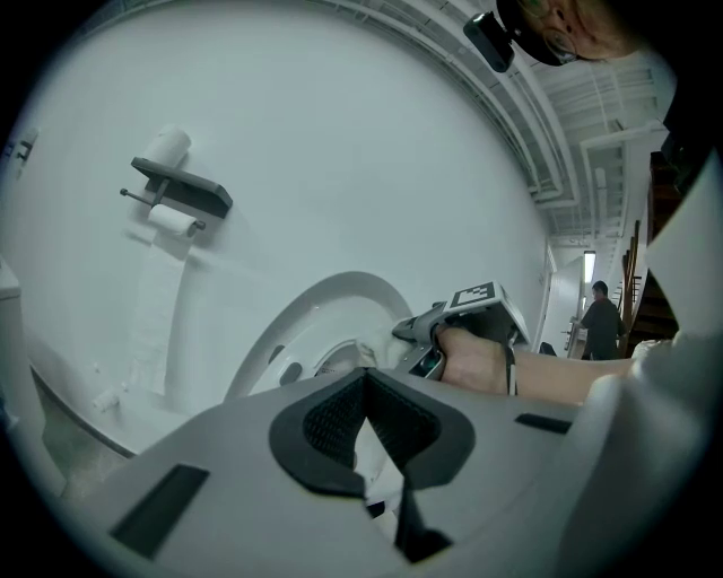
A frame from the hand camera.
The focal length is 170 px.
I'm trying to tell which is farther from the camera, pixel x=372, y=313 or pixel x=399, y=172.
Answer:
Pixel x=399, y=172
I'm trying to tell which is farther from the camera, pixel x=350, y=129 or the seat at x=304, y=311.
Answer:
Pixel x=350, y=129
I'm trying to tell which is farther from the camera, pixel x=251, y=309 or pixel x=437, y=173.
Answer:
Pixel x=437, y=173
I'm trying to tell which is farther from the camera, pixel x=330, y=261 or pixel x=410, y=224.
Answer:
Pixel x=410, y=224
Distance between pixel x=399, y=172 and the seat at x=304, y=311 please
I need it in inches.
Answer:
Approximately 21.2 inches
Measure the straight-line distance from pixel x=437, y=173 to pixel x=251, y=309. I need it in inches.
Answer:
Approximately 31.7 inches
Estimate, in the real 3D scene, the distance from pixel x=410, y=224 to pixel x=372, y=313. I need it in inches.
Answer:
Approximately 13.9 inches
